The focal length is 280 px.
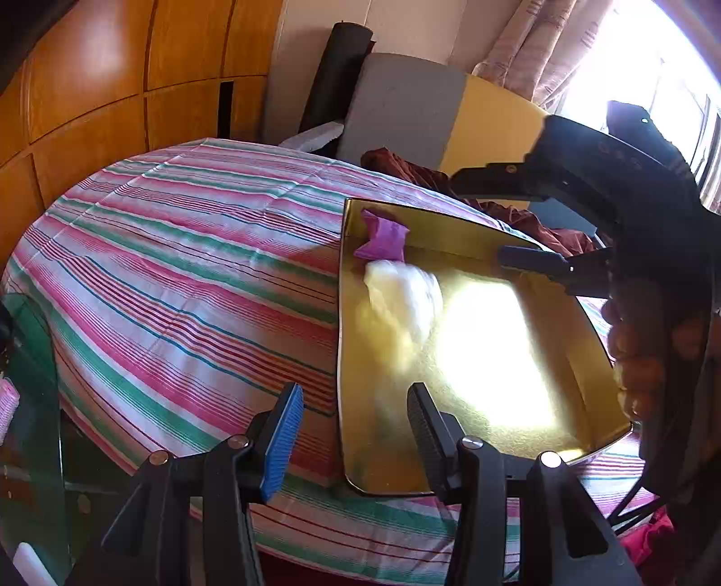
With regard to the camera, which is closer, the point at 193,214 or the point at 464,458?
the point at 464,458

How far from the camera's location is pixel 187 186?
0.344 m

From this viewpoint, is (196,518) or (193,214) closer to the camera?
(196,518)

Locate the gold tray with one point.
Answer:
(600, 360)

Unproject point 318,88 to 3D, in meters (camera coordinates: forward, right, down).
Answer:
(0.817, -0.143, -0.887)

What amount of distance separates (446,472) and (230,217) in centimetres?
33.5

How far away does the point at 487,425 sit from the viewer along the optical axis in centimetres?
18.7

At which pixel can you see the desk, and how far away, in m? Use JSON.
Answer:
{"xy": [189, 289], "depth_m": 0.219}

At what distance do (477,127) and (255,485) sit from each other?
42.40 inches

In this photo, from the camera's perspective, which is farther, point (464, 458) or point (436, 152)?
point (436, 152)

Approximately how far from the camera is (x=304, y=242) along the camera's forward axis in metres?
0.293

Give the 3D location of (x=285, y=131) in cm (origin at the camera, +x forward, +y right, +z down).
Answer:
(109.8, -33.1, -88.1)

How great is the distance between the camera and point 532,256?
0.559ft

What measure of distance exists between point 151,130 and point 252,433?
2.990 ft

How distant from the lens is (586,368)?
0.713ft

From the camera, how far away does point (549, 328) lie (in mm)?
280

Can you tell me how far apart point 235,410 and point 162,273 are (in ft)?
0.542

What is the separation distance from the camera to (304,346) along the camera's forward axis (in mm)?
208

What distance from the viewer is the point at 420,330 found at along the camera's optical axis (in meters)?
0.215
